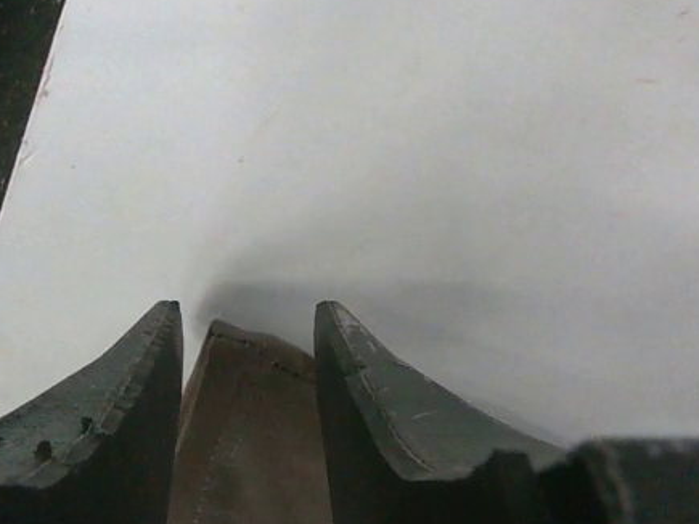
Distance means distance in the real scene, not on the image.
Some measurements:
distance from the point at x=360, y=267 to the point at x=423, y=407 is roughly 79 millimetres
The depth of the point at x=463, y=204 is 174 millimetres.
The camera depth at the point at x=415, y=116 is 168 millimetres.
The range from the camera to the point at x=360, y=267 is 168 millimetres.
